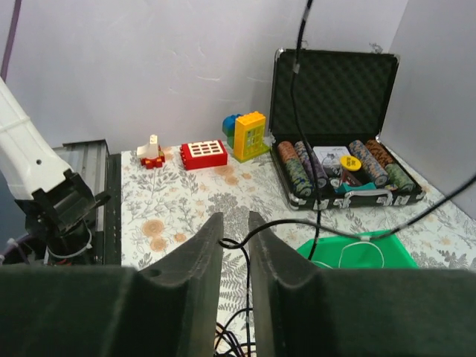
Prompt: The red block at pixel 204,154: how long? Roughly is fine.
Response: 101 mm

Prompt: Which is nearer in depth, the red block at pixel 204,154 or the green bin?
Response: the green bin

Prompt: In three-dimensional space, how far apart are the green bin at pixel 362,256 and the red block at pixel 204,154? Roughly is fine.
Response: 384 mm

